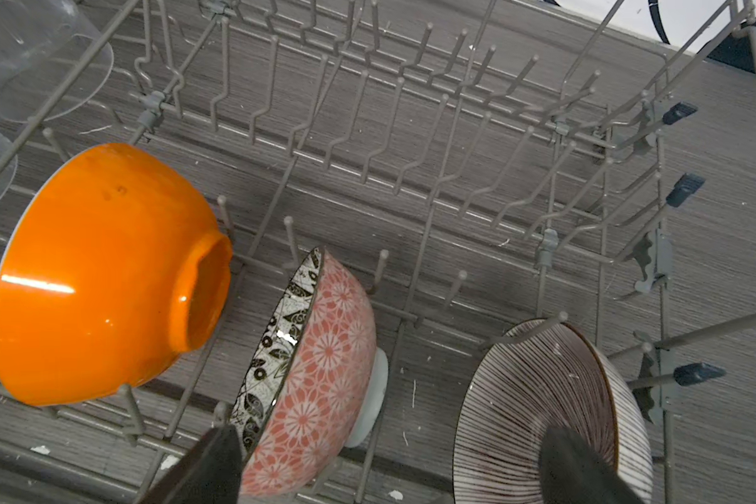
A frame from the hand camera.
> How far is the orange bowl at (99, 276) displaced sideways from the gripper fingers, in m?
Left 0.115 meters
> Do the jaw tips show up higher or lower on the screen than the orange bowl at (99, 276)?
Lower
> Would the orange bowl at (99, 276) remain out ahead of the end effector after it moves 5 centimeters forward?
Yes
